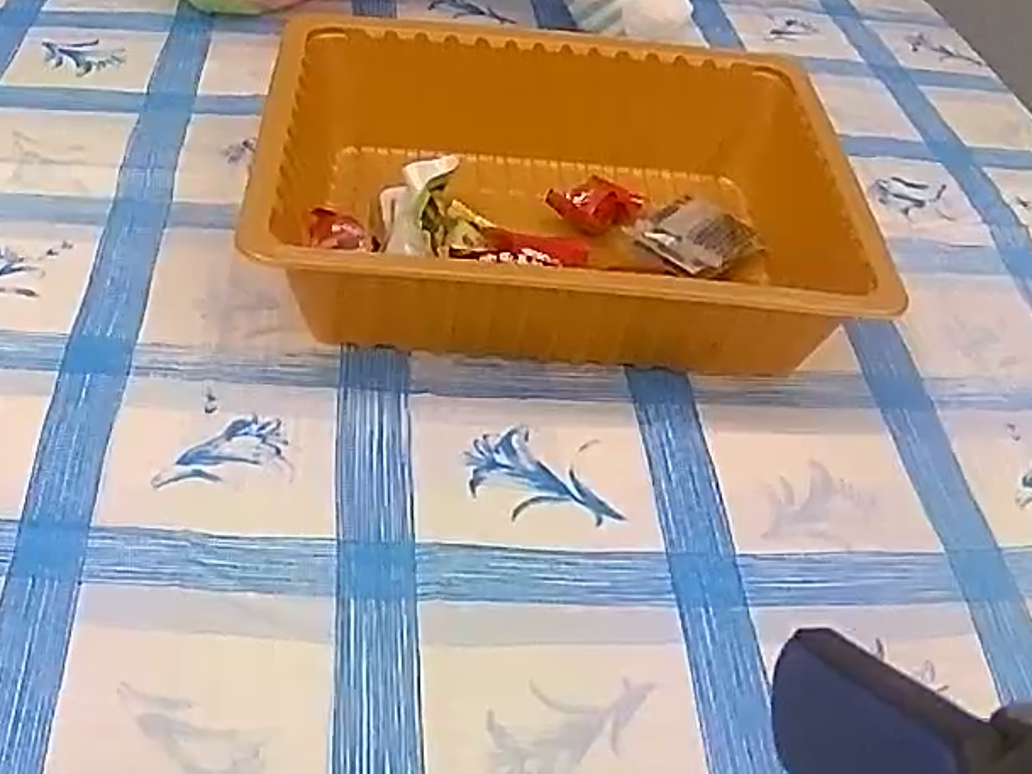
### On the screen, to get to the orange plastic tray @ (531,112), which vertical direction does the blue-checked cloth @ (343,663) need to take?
up

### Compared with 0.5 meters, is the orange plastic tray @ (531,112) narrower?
yes

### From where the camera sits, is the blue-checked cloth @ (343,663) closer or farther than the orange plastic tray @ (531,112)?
closer

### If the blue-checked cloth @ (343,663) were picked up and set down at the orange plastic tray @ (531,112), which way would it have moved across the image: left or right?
right

